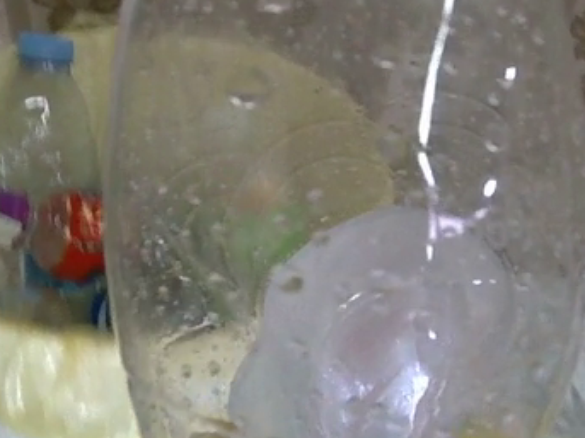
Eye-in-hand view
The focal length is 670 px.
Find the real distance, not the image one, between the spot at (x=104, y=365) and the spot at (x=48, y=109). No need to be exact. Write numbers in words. Nine inches.
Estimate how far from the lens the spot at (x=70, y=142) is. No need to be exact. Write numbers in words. Seventeen inches.
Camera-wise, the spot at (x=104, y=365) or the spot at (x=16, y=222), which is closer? The spot at (x=104, y=365).
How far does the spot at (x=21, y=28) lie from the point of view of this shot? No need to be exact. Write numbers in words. Twenty inches.
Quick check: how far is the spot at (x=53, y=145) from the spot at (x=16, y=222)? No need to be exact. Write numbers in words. Three inches.
